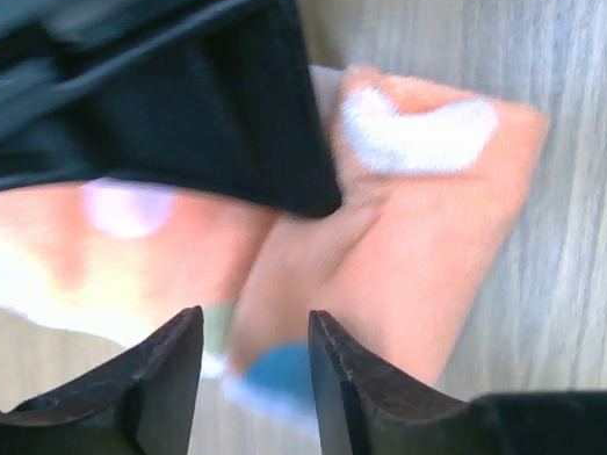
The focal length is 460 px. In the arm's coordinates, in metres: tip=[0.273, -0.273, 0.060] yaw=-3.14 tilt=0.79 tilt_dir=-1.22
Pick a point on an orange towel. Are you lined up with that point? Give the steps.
Orange towel: at (409, 250)
Where the gripper would land, going straight down: (272, 304)
Offset right in the image ≈ 0.047 m
Offset up in the image ≈ 0.022 m
Image right, in the arm's axes = (cos(yaw), sin(yaw)) = (cos(-3.14), sin(-3.14)) = (-1.000, -0.002)
Image up, in the arm's axes = (-sin(yaw), cos(yaw)) = (0.002, -1.000)
Move = offset right × image right + offset up × image up = 0.047 × (-1.000, -0.002) + 0.022 × (0.002, -1.000) = (-0.047, -0.022) m
New position = tip + move = (0.273, -0.273) + (-0.047, -0.022) = (0.226, -0.295) m
Length of the move = √((-0.047)² + (-0.022)²) = 0.052 m
Lined up (within 0.02 m)? 0.052 ≥ 0.02, so no
